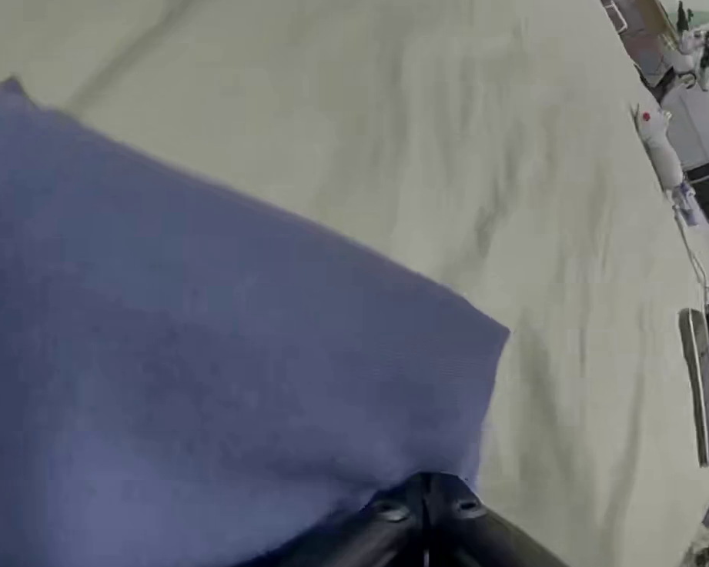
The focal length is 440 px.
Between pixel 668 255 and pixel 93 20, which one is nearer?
pixel 93 20

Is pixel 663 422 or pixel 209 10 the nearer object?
pixel 209 10

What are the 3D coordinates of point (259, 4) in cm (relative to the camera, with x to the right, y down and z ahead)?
(-3.5, -9.3, 12.7)

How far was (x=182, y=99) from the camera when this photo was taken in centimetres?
10.3

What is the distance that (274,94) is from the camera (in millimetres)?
124

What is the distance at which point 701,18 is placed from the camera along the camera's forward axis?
115.32 inches

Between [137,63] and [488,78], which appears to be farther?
[488,78]

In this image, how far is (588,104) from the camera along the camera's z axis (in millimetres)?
335

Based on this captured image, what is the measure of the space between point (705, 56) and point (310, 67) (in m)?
3.955

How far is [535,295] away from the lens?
18.4 centimetres

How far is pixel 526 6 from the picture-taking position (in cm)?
30.5

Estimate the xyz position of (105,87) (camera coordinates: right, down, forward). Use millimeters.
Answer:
(-62, -46, 90)

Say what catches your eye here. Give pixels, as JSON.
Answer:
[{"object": "blue shirt", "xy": [38, 331]}]

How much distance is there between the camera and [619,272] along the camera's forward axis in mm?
264

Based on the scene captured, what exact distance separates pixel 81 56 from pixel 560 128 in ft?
0.916

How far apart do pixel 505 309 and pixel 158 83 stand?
5.43 inches

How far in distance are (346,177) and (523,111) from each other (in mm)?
163

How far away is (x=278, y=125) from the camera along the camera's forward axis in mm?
122
